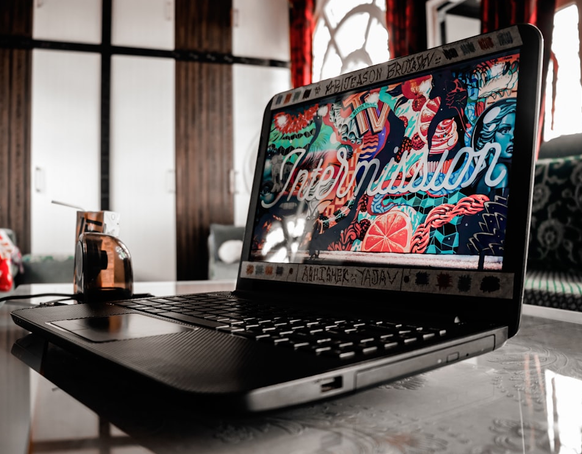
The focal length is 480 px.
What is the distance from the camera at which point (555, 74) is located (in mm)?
2185

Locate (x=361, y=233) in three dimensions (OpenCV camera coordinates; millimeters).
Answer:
(77, 7, 527)

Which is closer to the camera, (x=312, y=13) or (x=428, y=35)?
(x=428, y=35)

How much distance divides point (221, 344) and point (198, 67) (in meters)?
4.12

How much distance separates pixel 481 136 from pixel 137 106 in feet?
12.8

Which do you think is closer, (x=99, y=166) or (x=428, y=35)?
(x=428, y=35)

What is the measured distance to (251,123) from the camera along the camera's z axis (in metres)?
4.26

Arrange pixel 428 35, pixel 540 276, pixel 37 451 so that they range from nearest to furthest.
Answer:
pixel 37 451 → pixel 540 276 → pixel 428 35

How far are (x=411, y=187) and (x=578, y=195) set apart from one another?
4.90ft

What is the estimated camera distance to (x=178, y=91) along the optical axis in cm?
405

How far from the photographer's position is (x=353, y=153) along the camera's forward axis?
55 cm

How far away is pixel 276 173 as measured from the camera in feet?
2.15

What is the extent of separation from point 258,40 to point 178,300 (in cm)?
409

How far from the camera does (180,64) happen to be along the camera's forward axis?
13.3ft

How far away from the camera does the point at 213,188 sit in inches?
163

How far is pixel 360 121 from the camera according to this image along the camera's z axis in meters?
0.56

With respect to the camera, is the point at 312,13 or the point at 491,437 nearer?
the point at 491,437

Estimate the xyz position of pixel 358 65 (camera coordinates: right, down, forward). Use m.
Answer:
(0.49, -1.18, 3.53)

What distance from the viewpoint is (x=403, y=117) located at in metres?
0.51

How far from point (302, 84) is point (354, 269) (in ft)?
12.0

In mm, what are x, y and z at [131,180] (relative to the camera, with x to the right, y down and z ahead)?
(-1305, -384, 3945)

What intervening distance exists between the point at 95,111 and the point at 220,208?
127cm

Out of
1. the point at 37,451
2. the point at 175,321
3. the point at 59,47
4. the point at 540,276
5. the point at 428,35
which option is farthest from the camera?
the point at 59,47
